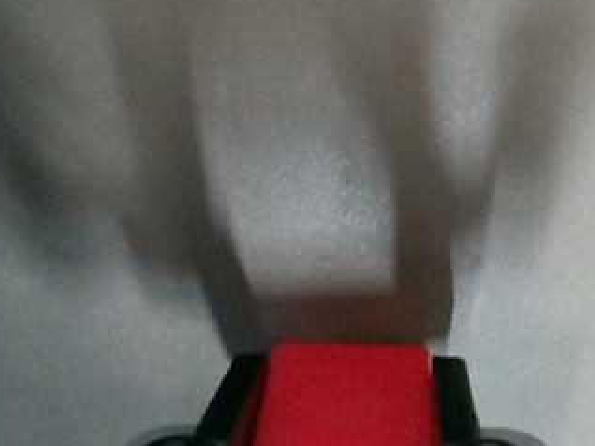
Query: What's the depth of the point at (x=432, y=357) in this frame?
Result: 16.0 centimeters.
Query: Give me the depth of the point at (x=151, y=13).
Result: 12.9 centimeters.
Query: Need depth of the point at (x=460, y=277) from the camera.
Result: 15.7 centimeters.
